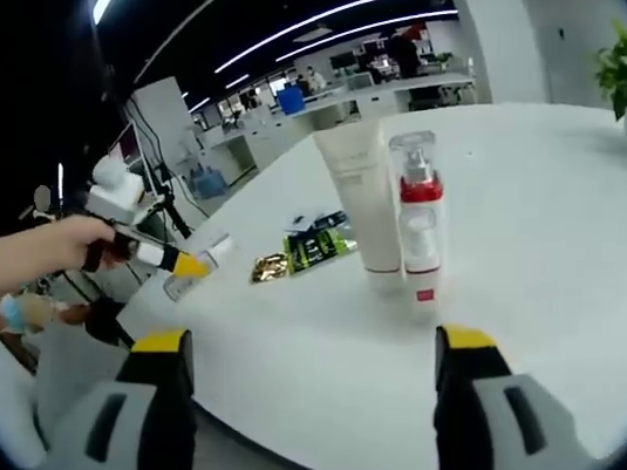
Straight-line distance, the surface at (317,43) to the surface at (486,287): 5.96m.
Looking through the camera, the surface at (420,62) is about 2.85m away.
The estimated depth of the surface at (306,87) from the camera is 4.67m.
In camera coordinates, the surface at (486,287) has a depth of 0.21m.
